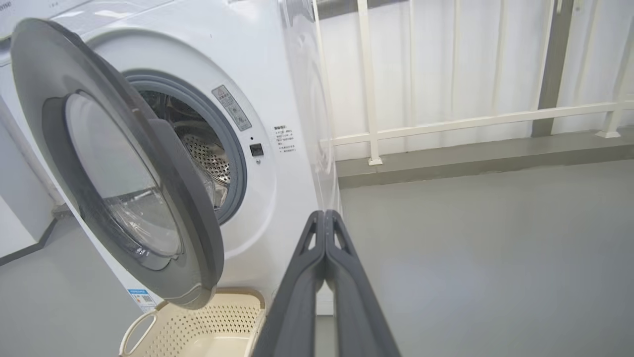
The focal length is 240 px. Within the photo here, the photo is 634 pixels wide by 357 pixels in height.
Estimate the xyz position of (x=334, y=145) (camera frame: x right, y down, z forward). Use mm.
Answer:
(80, -156, 1117)

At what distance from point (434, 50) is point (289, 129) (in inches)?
38.26

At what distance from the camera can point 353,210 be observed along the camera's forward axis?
103.5cm

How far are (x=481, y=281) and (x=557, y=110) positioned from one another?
106.5cm

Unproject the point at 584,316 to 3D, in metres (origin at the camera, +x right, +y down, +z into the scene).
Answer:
(0.564, 0.289, 0.475)

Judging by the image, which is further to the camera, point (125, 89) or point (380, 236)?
point (380, 236)

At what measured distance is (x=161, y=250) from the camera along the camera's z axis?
0.447m

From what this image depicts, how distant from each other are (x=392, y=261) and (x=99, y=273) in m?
1.062

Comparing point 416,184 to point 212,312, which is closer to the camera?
point 212,312

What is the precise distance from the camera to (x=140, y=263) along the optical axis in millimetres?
471

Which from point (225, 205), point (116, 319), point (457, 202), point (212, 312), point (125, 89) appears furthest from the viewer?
point (457, 202)

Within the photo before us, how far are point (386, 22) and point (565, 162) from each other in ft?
3.405

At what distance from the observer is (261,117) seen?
39.8cm

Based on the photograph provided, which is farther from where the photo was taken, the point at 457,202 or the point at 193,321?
the point at 457,202

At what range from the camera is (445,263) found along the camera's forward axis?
690 millimetres

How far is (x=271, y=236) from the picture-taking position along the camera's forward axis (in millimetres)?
495

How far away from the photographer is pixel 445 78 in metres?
1.082

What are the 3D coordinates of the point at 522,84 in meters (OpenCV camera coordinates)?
(0.950, -0.438, 1.084)

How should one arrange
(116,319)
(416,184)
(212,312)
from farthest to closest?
(416,184) → (116,319) → (212,312)

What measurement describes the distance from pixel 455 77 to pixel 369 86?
1.369ft

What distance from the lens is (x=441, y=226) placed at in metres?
0.844

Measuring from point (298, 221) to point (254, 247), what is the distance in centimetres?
12.1

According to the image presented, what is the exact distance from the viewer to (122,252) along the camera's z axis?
491 mm
